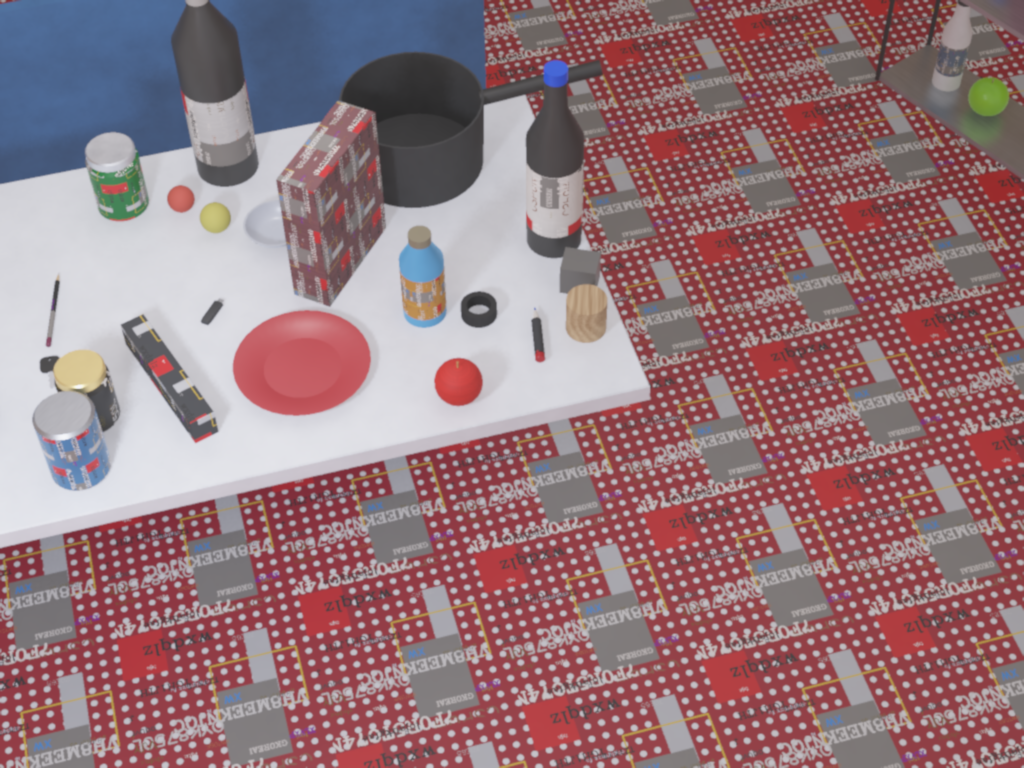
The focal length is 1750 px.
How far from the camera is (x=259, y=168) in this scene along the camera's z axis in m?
2.493

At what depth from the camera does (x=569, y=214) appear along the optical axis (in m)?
2.317

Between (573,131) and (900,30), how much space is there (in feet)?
6.286

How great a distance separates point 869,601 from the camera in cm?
296.1

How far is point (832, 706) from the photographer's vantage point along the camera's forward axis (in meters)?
2.835

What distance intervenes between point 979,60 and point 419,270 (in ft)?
6.777

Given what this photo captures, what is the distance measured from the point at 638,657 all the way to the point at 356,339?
2.980 feet

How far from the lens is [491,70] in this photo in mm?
3837

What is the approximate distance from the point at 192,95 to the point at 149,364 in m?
0.388

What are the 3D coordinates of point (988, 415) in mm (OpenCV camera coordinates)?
(875, 58, 3212)

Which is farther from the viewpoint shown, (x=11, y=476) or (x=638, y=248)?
(x=638, y=248)

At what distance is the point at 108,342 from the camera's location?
2287 millimetres

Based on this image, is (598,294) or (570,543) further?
(570,543)

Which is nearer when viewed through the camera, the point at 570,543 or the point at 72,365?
the point at 72,365

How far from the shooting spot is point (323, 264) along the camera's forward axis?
225.8 cm

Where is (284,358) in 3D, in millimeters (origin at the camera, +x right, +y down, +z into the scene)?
(-294, -33, 2261)

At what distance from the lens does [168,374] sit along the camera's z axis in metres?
2.198
